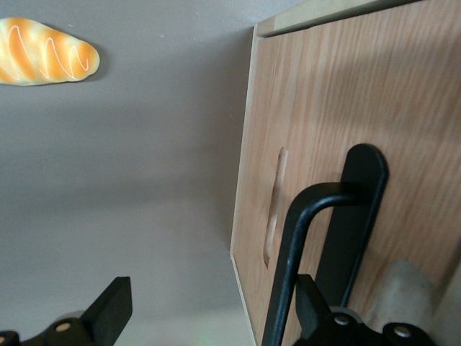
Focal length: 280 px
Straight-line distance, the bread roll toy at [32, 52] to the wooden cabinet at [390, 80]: 322 millimeters.
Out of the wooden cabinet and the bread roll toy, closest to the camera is the wooden cabinet.
